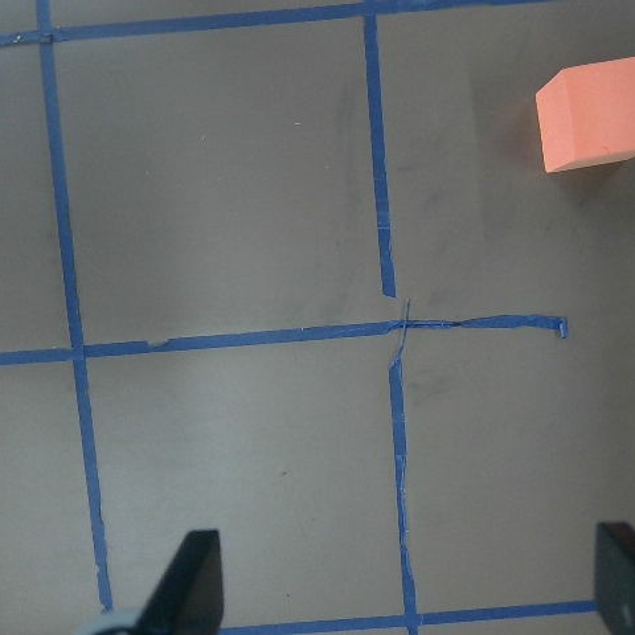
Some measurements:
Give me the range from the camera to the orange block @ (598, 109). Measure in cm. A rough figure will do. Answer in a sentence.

That's 40 cm.

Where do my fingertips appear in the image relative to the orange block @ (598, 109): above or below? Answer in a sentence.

In the image, the fingertips are below the orange block @ (598, 109).

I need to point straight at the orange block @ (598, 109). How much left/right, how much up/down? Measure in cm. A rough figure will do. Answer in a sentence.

That's 14 cm to the right and 17 cm up.

